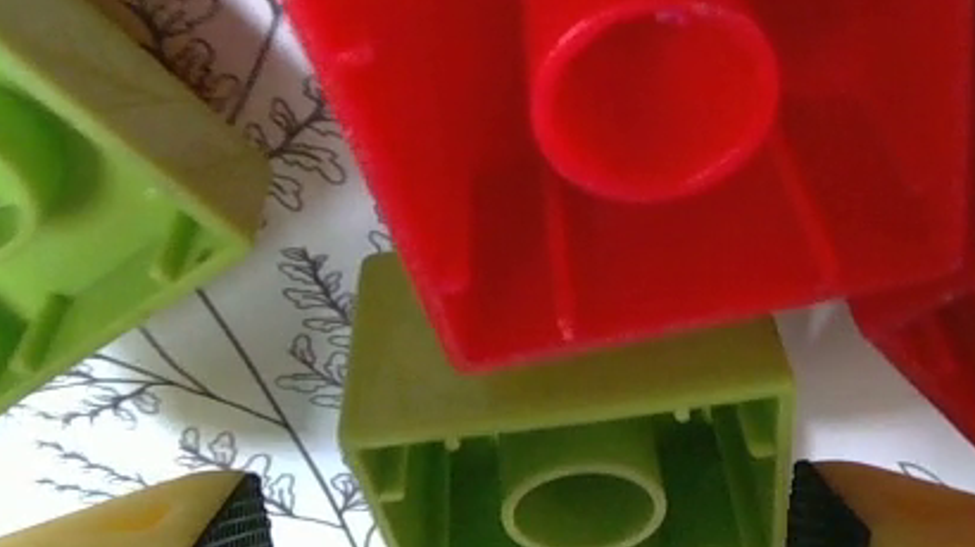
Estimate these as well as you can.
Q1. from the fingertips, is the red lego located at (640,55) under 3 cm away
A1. Nope.

